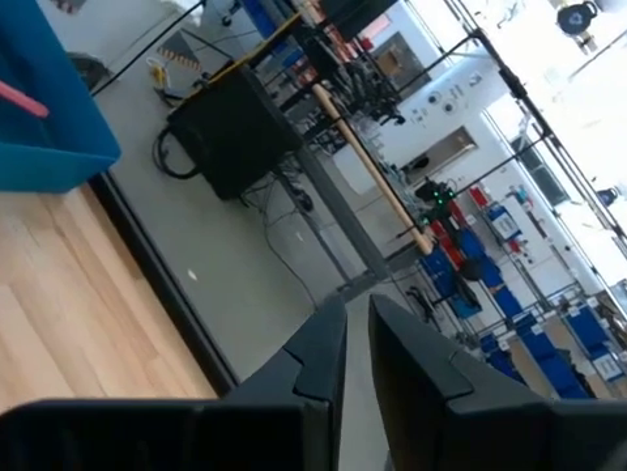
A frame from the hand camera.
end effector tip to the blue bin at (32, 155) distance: 0.329 meters
